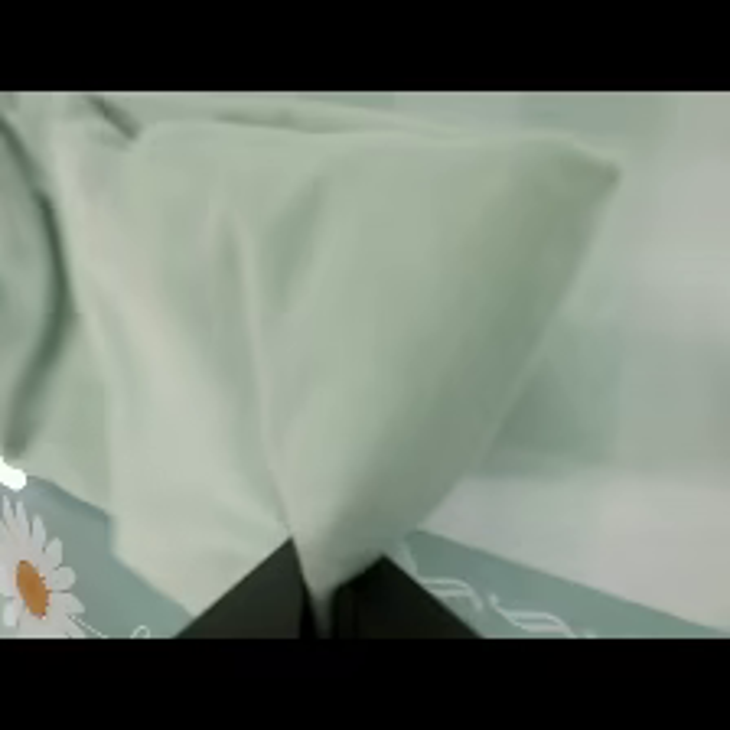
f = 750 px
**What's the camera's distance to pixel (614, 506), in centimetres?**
22.4

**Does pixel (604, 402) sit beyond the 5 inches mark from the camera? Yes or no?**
yes

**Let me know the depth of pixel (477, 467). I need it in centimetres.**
25.1

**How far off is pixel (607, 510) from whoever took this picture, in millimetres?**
225

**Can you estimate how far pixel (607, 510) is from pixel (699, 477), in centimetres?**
2.9

